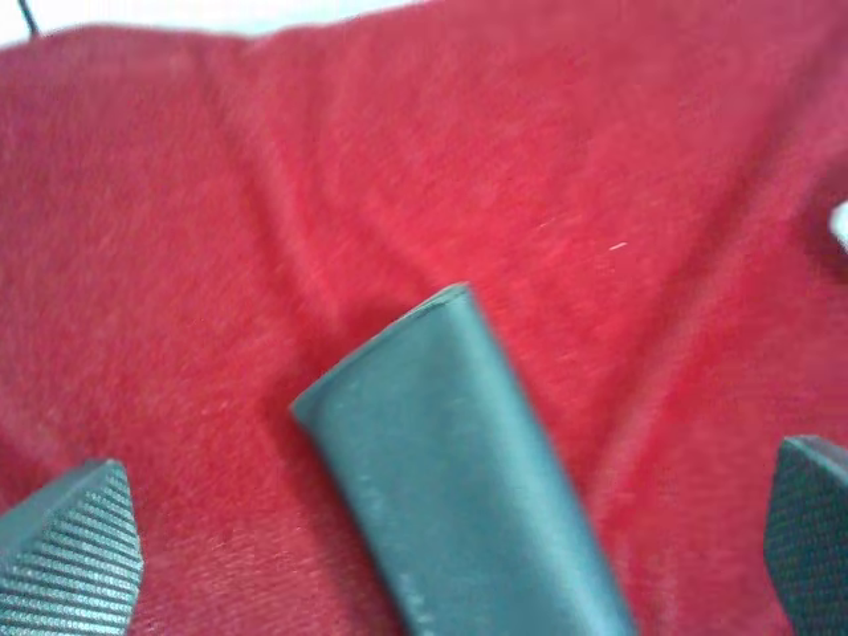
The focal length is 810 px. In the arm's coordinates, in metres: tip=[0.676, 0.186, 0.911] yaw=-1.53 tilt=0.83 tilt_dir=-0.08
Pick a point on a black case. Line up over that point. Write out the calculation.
Black case: pixel (463, 478)
Going straight down, the gripper lands at: (380, 601)
Gap right in the image: about 0.022 m
Gap up in the image: about 0.031 m
Image right, in the arm's axes = (cos(yaw), sin(yaw)) = (cos(-1.53), sin(-1.53)) = (0.041, -0.999)
Image up, in the arm's axes = (-sin(yaw), cos(yaw)) = (0.999, 0.041)
Move = gap right * image right + gap up * image up = 0.022 * (0.041, -0.999) + 0.031 * (0.999, 0.041) = (0.032, -0.021) m
New position = tip + move = (0.676, 0.186) + (0.032, -0.021) = (0.708, 0.165) m
Distance to move = sqrt(0.032^2 + (-0.021)^2) = 0.038 m
Already lined up (within 0.02 m)? 0.038 >= 0.02, so no
